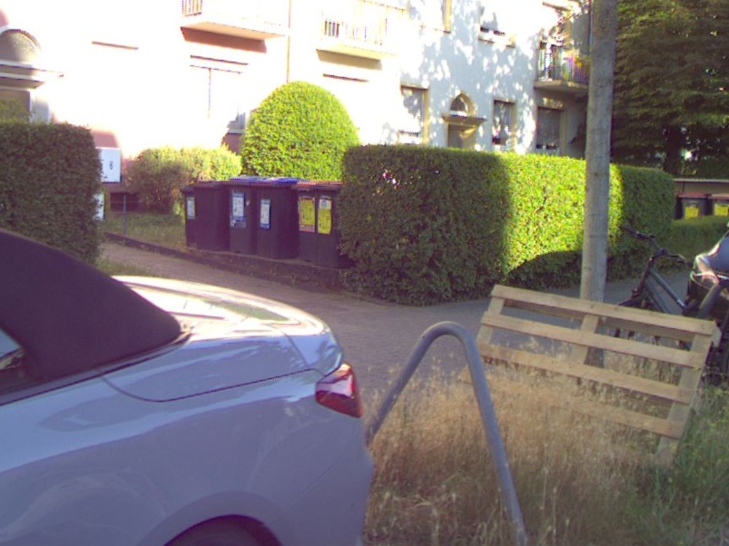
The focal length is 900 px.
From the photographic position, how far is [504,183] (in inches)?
449

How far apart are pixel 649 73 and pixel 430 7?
8.15 metres

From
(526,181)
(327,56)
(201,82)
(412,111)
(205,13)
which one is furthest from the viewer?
(412,111)

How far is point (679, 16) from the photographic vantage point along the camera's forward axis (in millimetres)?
26338

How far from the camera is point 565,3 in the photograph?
2839 centimetres

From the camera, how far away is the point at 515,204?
457 inches

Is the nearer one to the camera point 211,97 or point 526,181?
point 526,181

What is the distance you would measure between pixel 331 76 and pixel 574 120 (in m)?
10.8

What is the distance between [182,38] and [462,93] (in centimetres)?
1021

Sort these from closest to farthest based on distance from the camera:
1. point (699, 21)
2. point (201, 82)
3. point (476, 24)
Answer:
point (201, 82)
point (476, 24)
point (699, 21)

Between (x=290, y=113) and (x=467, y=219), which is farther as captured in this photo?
(x=290, y=113)

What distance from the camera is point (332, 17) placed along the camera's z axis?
2095 centimetres

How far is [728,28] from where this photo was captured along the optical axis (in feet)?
84.2

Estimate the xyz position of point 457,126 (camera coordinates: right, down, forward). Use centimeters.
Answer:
(241, -383, 2504)

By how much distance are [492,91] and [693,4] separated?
5894mm

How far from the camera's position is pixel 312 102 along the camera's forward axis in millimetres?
16836

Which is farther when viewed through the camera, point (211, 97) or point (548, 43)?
point (548, 43)

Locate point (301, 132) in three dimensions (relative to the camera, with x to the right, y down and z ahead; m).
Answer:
(-1.15, -2.48, 16.59)

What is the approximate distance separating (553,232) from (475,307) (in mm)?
2529

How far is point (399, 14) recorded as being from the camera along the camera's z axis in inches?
827

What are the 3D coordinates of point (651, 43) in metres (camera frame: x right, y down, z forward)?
(7.70, -6.13, 26.39)

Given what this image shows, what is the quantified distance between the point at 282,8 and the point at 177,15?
2303 millimetres

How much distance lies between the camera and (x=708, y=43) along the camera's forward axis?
85.6 feet
